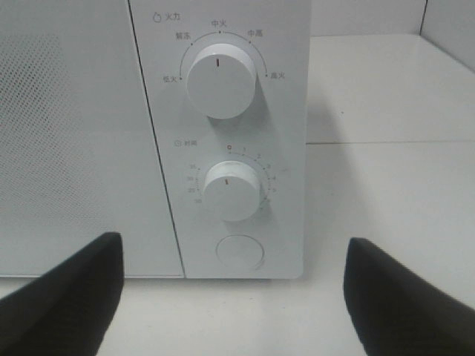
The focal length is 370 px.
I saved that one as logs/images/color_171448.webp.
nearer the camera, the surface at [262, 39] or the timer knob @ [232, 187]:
the surface at [262, 39]
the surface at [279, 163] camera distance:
23.3 cm
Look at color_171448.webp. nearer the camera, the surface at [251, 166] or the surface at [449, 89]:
the surface at [251, 166]
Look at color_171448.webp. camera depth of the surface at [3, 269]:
30.0 cm
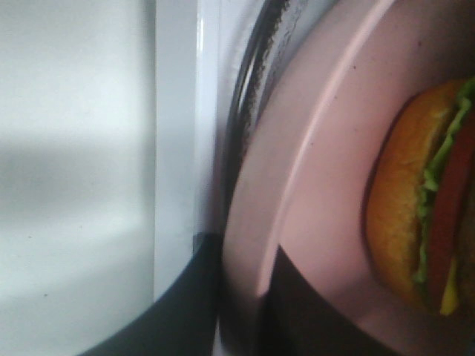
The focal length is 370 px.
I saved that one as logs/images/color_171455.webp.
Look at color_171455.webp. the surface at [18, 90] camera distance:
11.5 cm
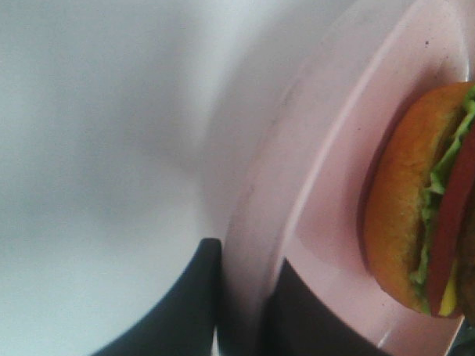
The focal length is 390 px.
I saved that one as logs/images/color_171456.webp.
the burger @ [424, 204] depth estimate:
13.5 cm
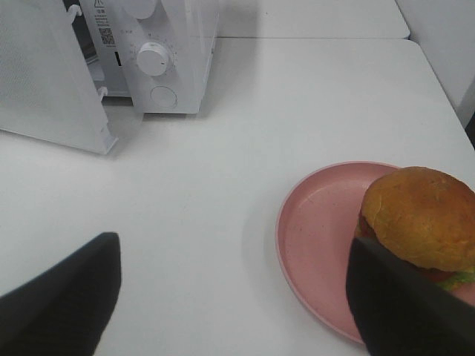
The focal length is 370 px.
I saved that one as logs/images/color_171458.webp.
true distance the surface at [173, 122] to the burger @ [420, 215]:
35.5 cm
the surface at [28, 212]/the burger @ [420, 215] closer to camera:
the burger @ [420, 215]
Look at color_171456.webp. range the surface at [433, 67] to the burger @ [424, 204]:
5.1 cm
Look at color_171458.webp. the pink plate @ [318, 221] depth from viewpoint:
40.0 cm
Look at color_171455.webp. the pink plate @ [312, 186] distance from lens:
13.6 cm
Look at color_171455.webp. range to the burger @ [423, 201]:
13.8 cm
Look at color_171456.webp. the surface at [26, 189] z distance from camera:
11.8 cm
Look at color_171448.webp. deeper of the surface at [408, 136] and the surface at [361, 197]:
the surface at [408, 136]
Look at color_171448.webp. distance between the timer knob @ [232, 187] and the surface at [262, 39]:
8.7 cm
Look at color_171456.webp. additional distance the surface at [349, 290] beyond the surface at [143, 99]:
2.6 cm
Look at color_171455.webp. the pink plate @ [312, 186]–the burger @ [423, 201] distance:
4.2 cm
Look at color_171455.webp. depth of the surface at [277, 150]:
8.4 cm
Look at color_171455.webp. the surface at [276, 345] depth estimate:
7.4 cm
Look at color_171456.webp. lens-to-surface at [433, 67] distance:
14.4 cm
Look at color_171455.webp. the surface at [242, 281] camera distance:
8.8 cm
